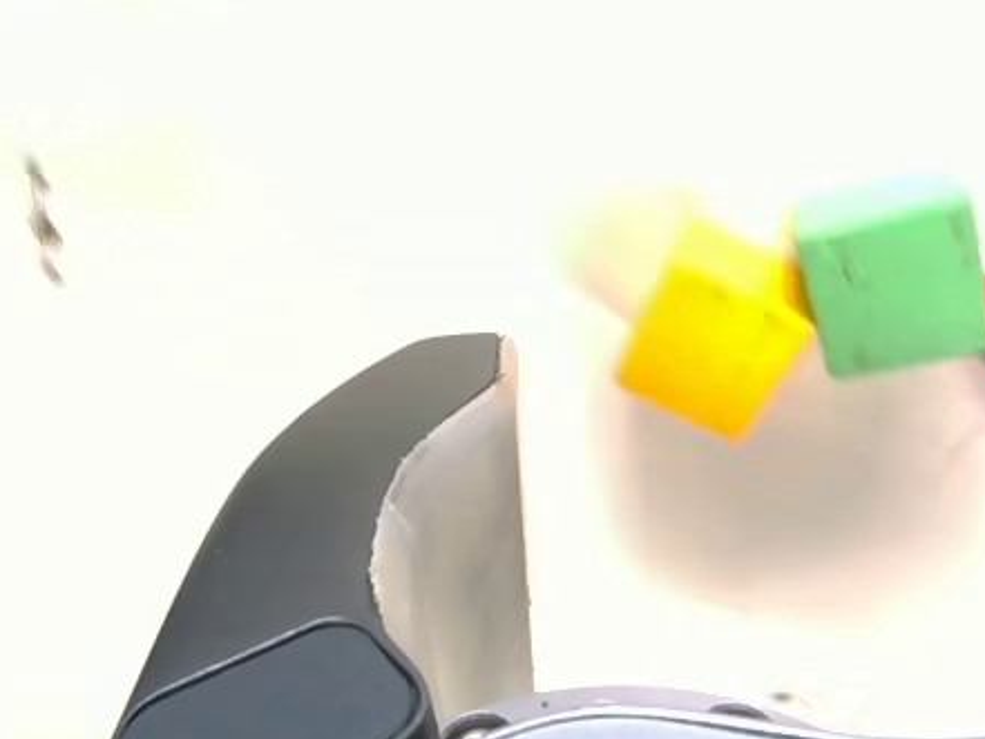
### Ignore everything else; how wide is the small matte yellow cube @ column 724, row 324?
A. 0.100m
B. 0.041m
C. 0.064m
B. 0.041m

